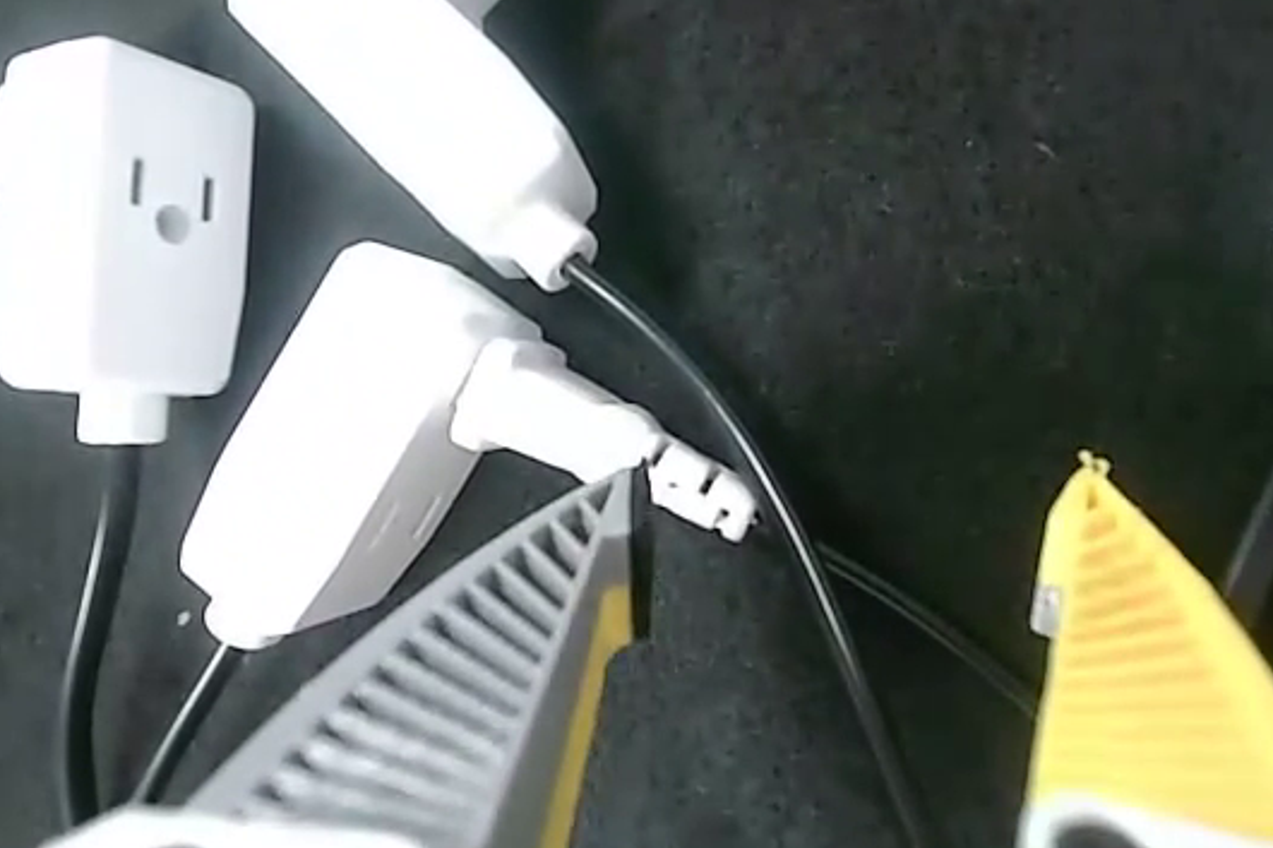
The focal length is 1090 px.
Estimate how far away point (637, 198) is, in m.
0.154
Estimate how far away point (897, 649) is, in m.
0.136
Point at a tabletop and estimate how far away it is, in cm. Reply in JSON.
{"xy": [964, 58], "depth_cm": 14.4}
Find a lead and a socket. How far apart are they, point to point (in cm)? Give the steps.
Lead: at (808, 551), depth ≈ 13.2 cm
Socket: at (121, 212), depth ≈ 15.2 cm
Difference in the image plane ≈ 10.2 cm
Depth difference = 15.2 - 13.2 = 2.0 cm
Distance = √(difference in the image plane² + depth difference²) = √(10.2² + 2.0²) = 10.4 cm
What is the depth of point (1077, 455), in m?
0.133
